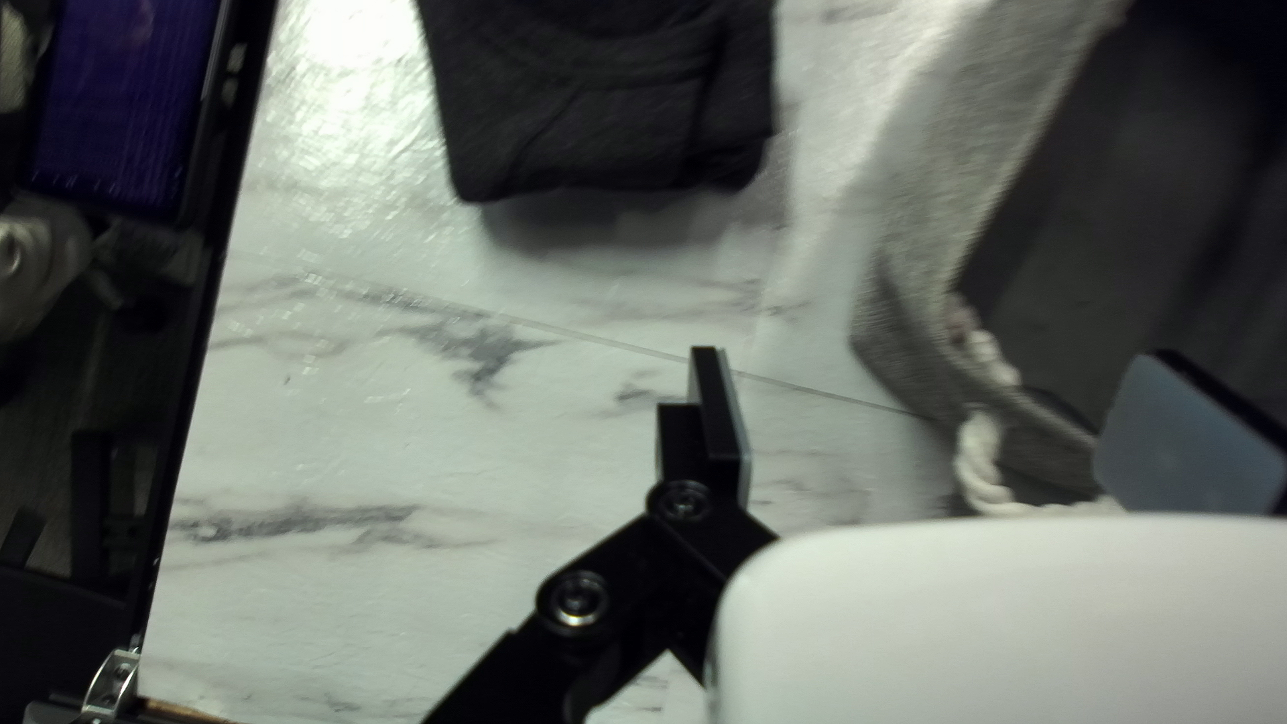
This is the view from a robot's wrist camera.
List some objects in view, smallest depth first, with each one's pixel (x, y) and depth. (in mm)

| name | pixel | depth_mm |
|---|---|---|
| gray fabric basket | [977, 116] | 336 |
| folded black cloth | [533, 95] | 348 |
| monitor with purple screen | [118, 109] | 405 |

